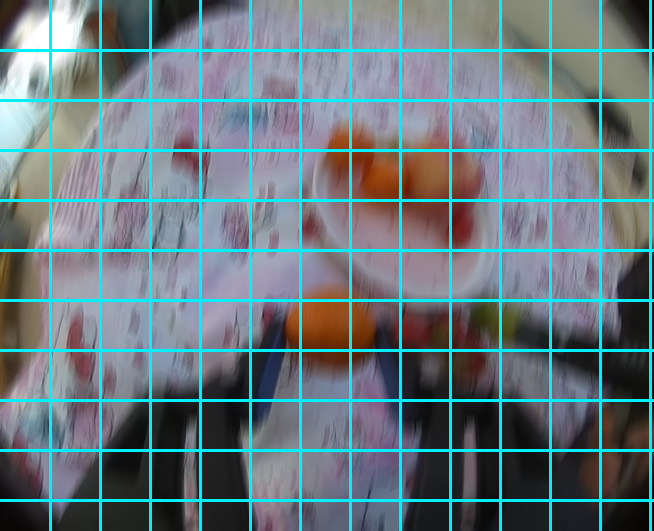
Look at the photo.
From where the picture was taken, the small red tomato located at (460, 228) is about 226 millimetres away.
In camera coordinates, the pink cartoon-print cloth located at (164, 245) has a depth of 171 millimetres.
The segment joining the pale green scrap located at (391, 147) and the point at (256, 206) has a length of 165 millimetres.
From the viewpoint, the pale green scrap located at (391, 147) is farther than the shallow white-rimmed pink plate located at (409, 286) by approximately 58 millimetres.
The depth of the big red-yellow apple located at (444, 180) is 193 millimetres.
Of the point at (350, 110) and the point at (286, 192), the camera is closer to the point at (286, 192).
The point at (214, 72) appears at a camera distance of 240 millimetres.
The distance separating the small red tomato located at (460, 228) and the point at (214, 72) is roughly 360 millimetres.
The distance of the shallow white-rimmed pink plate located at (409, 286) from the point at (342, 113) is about 216 millimetres.
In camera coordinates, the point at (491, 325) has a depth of 164 millimetres.
